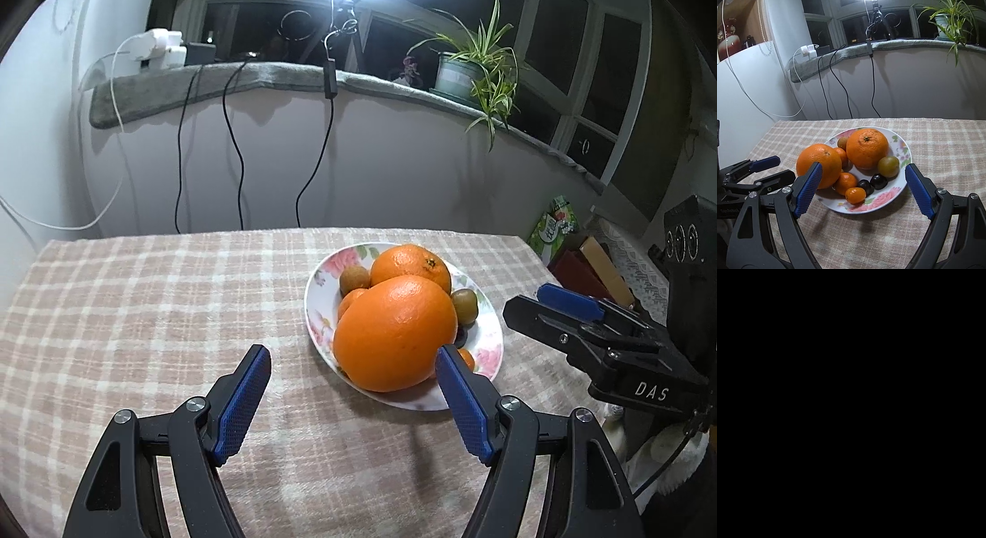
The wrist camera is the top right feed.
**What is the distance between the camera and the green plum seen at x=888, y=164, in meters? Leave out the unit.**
0.18

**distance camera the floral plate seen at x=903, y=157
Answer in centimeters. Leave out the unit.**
20

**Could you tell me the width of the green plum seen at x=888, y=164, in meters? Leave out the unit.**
0.03

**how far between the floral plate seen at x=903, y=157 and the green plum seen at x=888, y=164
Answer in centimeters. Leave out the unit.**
4

